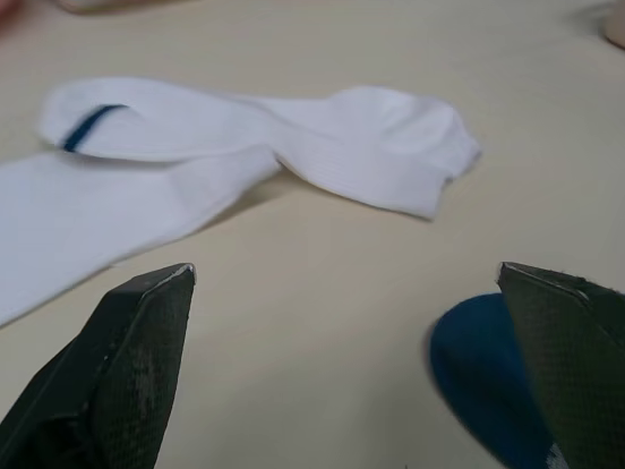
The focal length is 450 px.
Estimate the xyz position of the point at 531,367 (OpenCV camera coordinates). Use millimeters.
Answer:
(43, 26, 89)

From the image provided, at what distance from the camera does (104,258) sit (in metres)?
0.166

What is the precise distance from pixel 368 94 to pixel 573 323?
0.205m

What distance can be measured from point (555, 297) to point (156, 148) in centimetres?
17.3

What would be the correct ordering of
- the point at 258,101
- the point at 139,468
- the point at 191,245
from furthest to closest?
the point at 258,101 → the point at 191,245 → the point at 139,468

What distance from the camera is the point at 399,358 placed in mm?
154

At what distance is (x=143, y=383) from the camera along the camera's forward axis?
0.068 m

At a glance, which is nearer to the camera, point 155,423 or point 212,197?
point 155,423

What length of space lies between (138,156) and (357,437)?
145 millimetres

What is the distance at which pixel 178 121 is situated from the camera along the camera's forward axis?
0.214 meters

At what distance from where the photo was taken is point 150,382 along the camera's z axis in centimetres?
7.1

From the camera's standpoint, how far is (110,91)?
22.2 cm

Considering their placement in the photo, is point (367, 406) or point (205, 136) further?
point (205, 136)

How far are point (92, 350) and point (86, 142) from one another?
0.535ft

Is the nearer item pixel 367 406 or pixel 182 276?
pixel 182 276

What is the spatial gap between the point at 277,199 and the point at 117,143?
77 mm

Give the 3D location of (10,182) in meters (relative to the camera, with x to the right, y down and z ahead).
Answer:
(-0.128, -0.022, 0.187)

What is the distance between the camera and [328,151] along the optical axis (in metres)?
0.216

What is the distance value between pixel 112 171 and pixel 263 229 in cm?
7.0

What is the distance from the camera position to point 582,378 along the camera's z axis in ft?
0.235

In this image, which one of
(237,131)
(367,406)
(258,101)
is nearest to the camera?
(367,406)

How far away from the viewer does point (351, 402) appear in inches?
5.49

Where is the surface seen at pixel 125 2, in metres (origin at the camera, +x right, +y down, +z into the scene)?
(-0.132, -0.163, 0.311)
